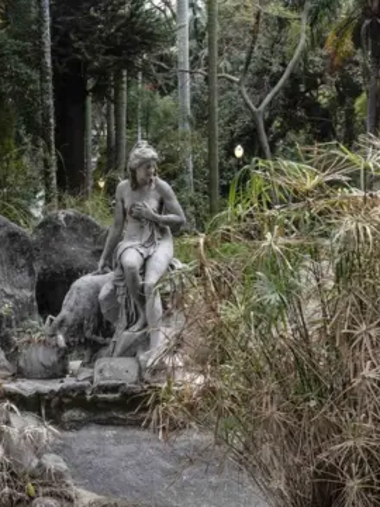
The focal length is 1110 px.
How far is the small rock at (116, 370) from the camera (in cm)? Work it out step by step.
Edges: (93, 370), (140, 370)
Actual span ≈ 37.3 cm
Span in pixels = 140 - 93 = 47 px
Depth = focal length × actual span / span in pixels = 1110 × 37.3 / 47 = 880.9 cm
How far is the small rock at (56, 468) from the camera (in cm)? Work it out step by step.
Edges: (38, 468), (68, 468)
Actual span ≈ 18.7 cm
Span in pixels = 68 - 38 = 30 px
Depth = focal length × actual span / span in pixels = 1110 × 18.7 / 30 = 691.9 cm
